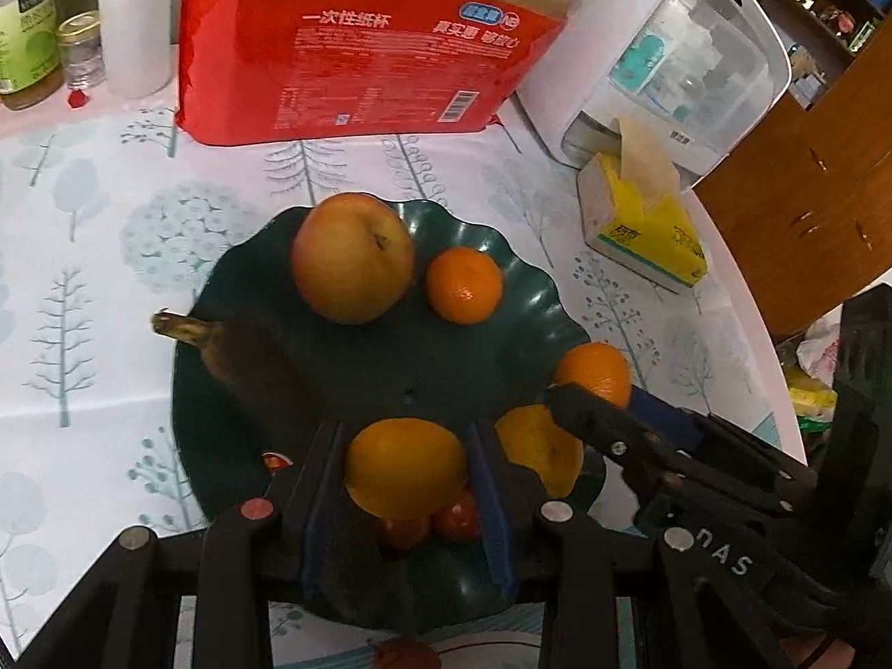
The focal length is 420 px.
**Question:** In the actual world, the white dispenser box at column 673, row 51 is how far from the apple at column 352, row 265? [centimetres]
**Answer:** I'd say 44.7 cm.

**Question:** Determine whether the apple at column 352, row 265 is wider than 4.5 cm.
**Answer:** yep

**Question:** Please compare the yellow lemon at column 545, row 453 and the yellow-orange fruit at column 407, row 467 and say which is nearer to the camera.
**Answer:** The yellow-orange fruit, I think.

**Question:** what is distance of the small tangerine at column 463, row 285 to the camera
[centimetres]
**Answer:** Close to 22.9 cm.

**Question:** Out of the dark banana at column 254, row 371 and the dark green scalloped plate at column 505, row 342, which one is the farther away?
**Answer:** My answer is the dark green scalloped plate.

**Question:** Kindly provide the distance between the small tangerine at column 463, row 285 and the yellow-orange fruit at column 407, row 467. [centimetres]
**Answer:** They're about 14.3 cm apart.

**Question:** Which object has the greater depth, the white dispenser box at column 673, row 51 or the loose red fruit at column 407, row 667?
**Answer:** The white dispenser box is deeper.

